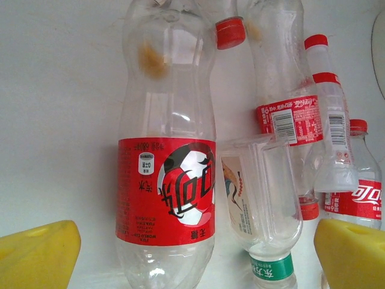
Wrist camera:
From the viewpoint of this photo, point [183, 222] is 6 inches away.
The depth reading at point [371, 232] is 3 inches.
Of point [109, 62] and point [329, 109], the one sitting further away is point [329, 109].
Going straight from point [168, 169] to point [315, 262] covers 11 inches.
